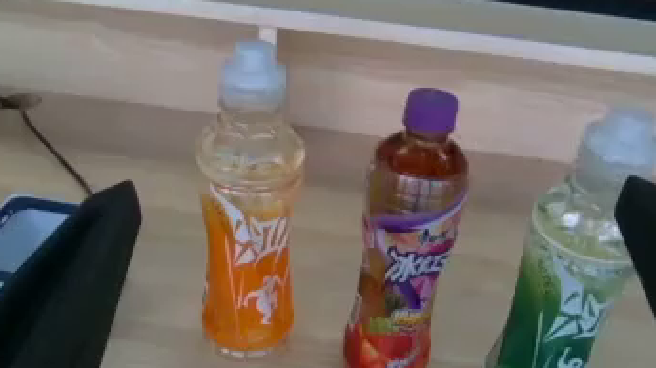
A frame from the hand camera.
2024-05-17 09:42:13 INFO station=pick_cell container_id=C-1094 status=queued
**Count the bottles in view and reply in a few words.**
Three bottles

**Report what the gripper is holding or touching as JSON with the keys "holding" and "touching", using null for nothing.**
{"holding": null, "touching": null}

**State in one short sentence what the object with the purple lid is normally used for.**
It is used to hold a drink.

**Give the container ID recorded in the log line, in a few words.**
C-1094

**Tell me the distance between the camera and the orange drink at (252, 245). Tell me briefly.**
Roughly 0.378 m.

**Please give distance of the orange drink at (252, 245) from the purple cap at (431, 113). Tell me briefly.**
Straight line: 0.152 m.

